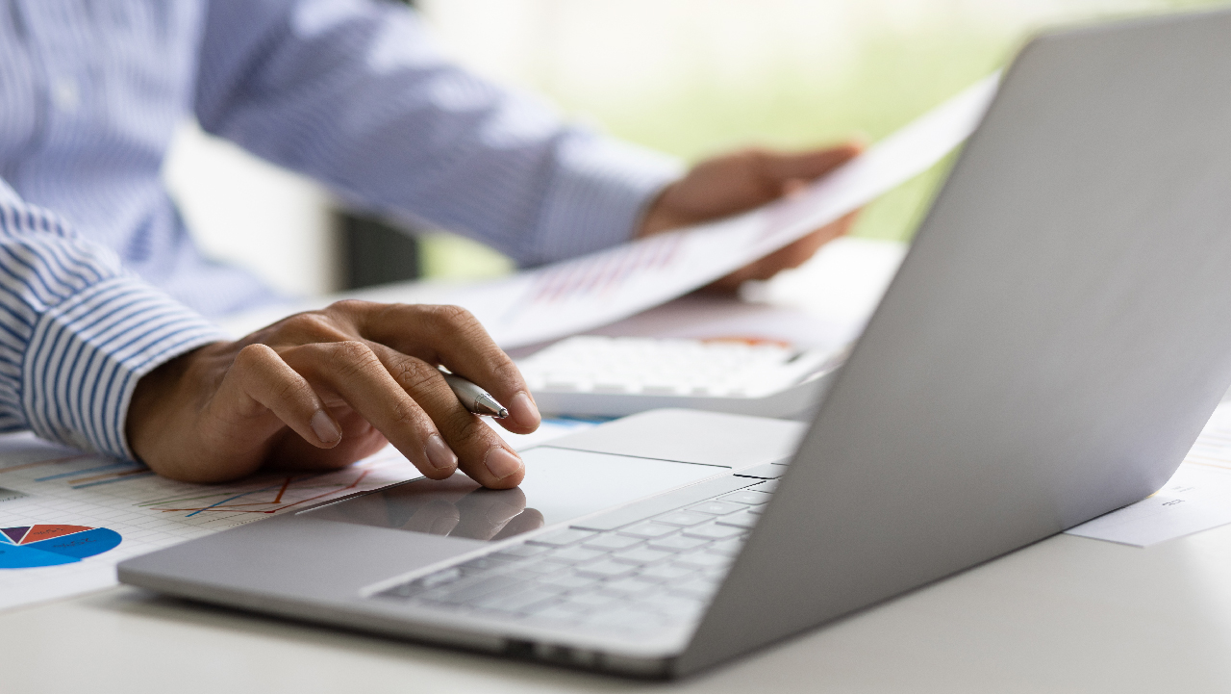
How broad is the shirt cuff near 101,360? Reply in plain English.
3 inches
Tell which is farther away: the white calculator near 677,374 or the laptop touchpad near 518,505. Reply in plain English.
It would be the white calculator.
What distance is the laptop keyboard near 610,565 from the camera at? Reply in plain English.
The camera is 19 inches from the laptop keyboard near 610,565.
